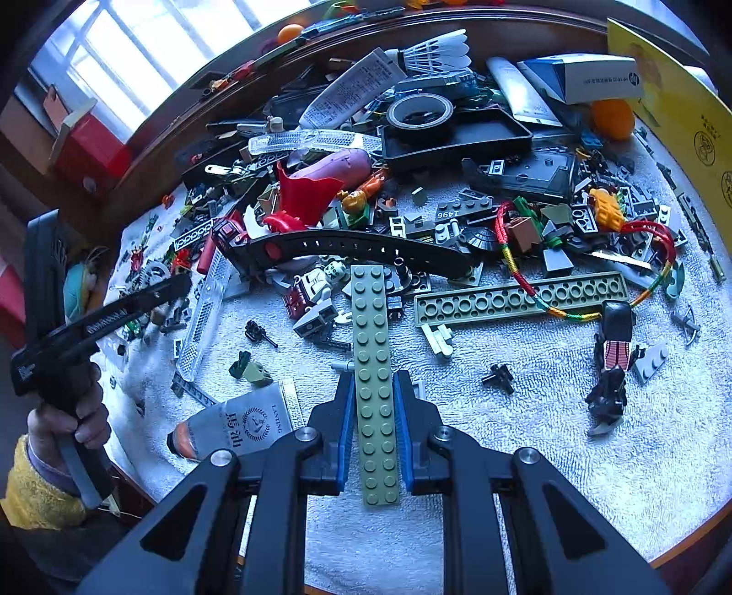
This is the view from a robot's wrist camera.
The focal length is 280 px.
Are the camera and the long olive studded plate at column 374, row 366 more than 3 inches apart? Reply YES or NO.
YES
Determine the distance from the point at column 248, row 142 to the point at column 158, row 446.
about 10.9 inches
Find a black watch strap. Give the pixel, then the depth in inches.
column 352, row 250, 5.7 inches
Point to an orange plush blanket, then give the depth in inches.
not found
I'm checking: the white towel at column 549, row 435 further than 6.3 inches from the camera? Reply YES or NO.
NO
camera to the point at column 511, row 278 distance pls
about 4.7 inches
